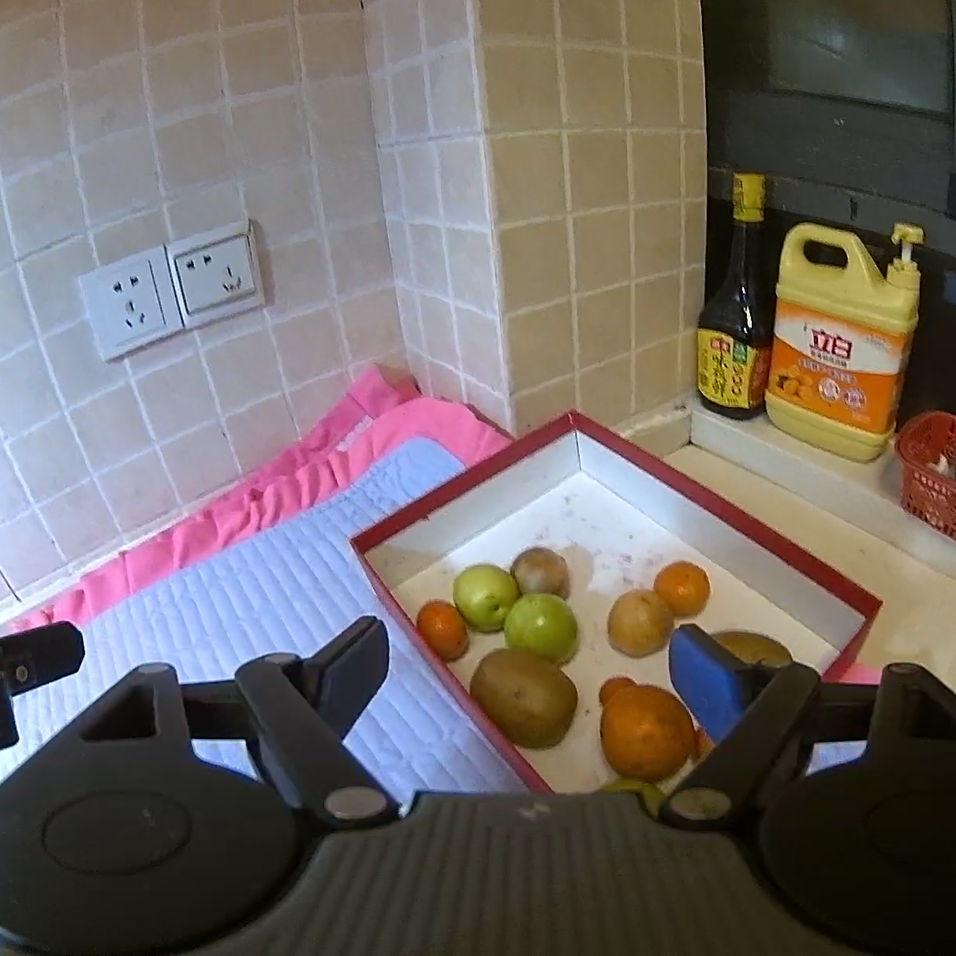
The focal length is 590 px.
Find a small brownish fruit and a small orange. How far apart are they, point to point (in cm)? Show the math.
Small brownish fruit: at (541, 570), depth ≈ 41.7 cm
Small orange: at (442, 629), depth ≈ 39.1 cm
Difference in the image plane ≈ 7.7 cm
Depth difference = 41.7 - 39.1 = 2.6 cm
Straight-line distance = sqrt(difference in the image plane^2 + depth difference^2) = sqrt(7.7^2 + 2.6^2) = 8.1 cm
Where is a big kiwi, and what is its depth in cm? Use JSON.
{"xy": [523, 696], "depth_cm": 32.9}
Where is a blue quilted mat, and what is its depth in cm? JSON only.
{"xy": [269, 610], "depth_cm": 46.1}
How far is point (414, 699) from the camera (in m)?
0.387
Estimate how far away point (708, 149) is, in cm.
55.4
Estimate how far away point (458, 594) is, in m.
0.412
